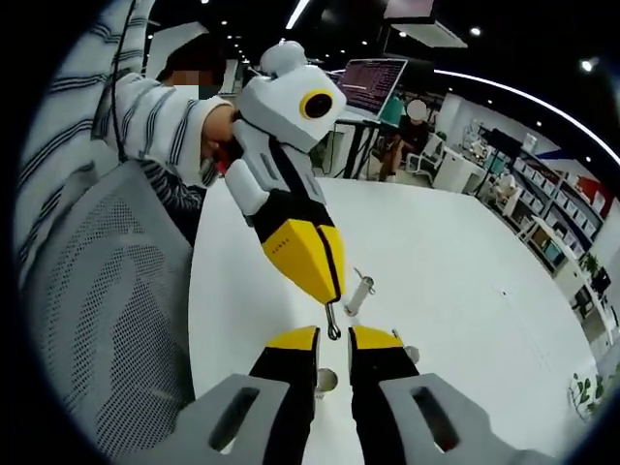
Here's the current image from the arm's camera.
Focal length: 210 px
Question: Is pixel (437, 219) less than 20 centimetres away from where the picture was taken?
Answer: No.

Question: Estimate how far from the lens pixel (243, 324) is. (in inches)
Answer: ~8.1 inches.

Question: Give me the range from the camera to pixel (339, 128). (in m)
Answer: ~1.842 metres.

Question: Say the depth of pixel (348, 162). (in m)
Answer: ~0.830 metres.

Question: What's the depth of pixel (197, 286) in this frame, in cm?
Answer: ~22.5 centimetres.

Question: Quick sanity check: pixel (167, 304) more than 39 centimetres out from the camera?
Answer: No.

